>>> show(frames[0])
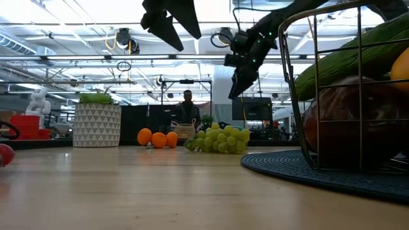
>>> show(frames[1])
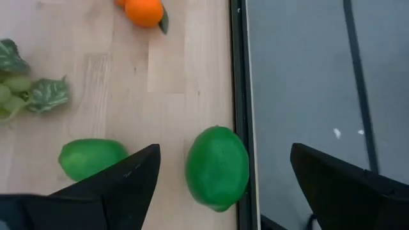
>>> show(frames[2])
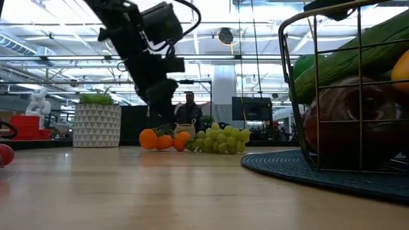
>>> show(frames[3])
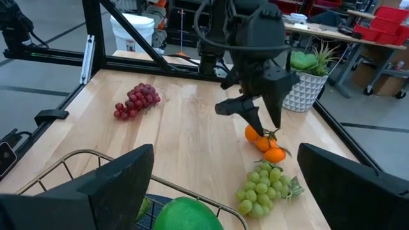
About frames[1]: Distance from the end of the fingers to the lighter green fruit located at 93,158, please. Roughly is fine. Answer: 153 millimetres
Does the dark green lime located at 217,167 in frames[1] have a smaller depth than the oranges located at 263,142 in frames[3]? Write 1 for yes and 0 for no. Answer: 1
